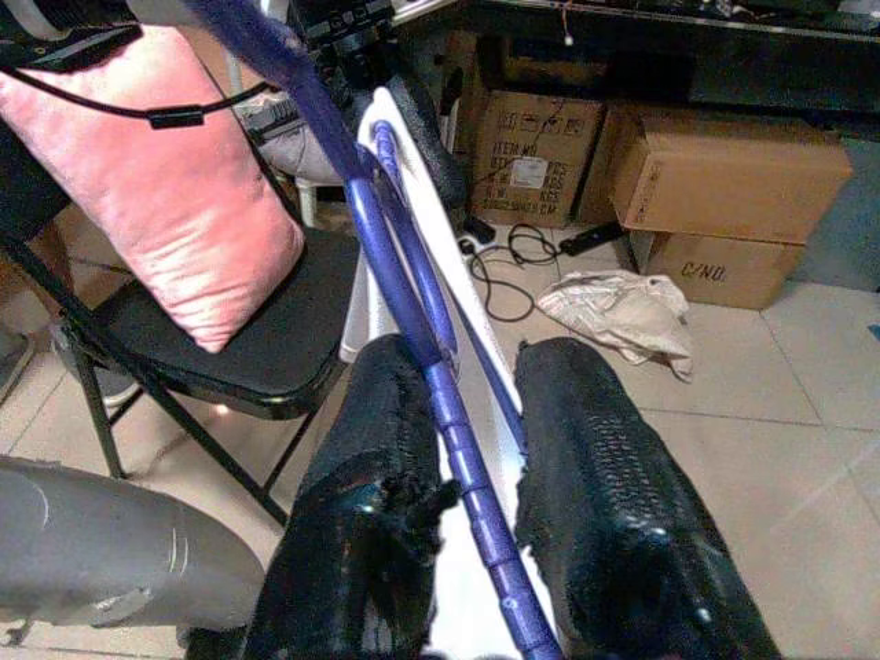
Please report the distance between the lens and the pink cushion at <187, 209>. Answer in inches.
Close to 28.6in.
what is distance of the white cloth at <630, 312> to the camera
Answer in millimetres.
Depth: 1260mm.
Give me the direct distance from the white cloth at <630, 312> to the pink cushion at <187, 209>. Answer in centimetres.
About 94.3cm apart.
